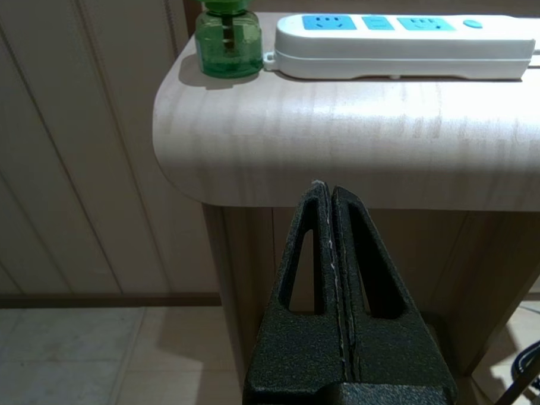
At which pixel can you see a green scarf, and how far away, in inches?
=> I can't find the green scarf in this picture.
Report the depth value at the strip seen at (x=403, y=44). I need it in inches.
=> ~9.6 in
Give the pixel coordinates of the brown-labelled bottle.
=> I'd need a view that shows the brown-labelled bottle, and this one doesn't.
